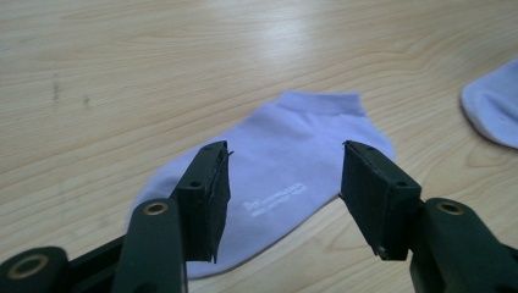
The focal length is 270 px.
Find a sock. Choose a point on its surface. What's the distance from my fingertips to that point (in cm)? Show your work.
Where the fingertips would meet: at (281, 164), depth ≈ 11.4 cm
Sock: at (286, 141), depth ≈ 18.6 cm
Forward = object depth - fingertip depth = 18.6 - 11.4 = 7.2 cm
Right of the fingertips ≈ 1.0 cm
Down from the fingertips ≈ -1.1 cm
Straight-line distance = √(forward² + right² + down²) = √(7.2² + 1.0² + (-1.1)²) = 7.4 cm
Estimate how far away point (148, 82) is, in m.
0.22
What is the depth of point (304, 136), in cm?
18.8
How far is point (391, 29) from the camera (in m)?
0.28
